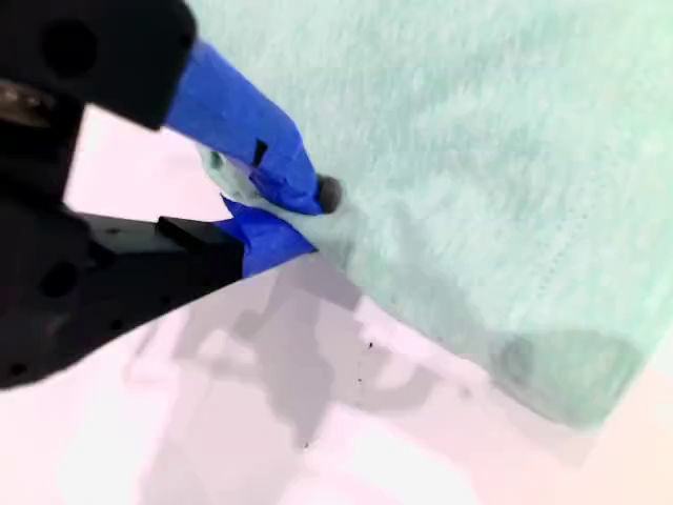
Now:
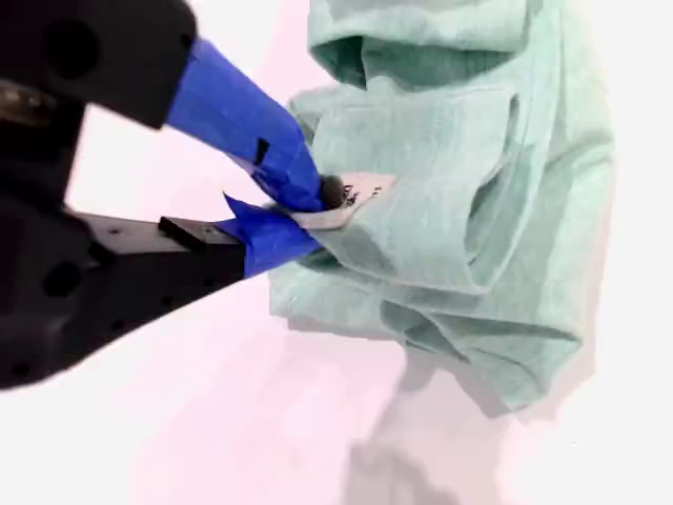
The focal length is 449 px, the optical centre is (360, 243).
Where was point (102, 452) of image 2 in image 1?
out of view
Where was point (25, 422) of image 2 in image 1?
out of view
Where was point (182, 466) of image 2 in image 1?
out of view
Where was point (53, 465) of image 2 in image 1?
out of view
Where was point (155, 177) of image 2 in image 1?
out of view
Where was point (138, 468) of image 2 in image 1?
out of view
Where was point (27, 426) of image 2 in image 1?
out of view
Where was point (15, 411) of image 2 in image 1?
out of view
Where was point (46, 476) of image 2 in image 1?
out of view
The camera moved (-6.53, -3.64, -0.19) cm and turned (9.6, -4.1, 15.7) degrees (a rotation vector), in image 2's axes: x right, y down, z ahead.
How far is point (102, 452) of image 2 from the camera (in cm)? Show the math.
Match in image 1: out of view, so can't triangulate
Estimated depth ≈ 26.4 cm
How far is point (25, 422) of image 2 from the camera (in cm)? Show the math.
Match in image 1: out of view, so can't triangulate
Estimated depth ≈ 33.6 cm
